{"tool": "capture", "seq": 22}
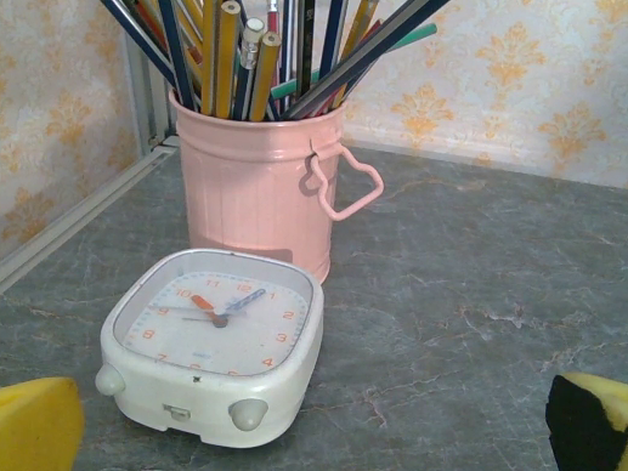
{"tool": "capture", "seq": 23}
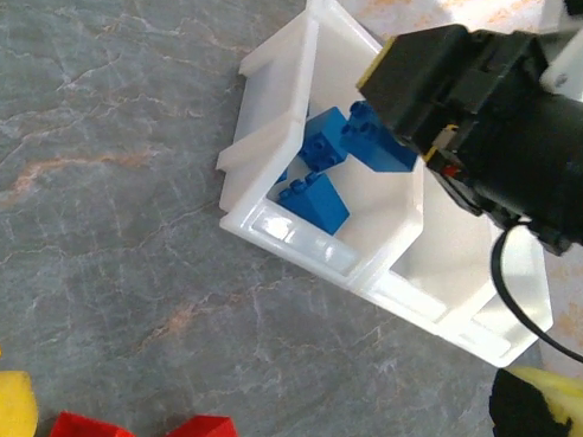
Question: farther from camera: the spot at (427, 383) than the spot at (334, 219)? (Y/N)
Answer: Y

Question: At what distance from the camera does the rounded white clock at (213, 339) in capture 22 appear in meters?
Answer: 0.210

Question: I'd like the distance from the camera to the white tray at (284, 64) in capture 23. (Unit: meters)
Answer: 0.317

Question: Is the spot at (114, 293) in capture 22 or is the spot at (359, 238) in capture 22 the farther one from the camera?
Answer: spot at (359, 238) in capture 22

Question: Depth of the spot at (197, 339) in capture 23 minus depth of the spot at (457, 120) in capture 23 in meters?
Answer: 0.049

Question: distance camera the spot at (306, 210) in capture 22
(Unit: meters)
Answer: 0.260

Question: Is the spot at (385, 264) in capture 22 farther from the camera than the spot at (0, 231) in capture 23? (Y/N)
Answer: Y

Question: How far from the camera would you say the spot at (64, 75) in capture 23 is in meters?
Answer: 0.257

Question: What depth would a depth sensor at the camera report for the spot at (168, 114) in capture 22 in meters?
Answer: 0.537

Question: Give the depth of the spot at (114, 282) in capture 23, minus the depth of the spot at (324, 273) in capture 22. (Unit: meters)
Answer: -0.059

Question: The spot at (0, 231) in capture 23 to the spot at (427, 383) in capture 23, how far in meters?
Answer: 0.371

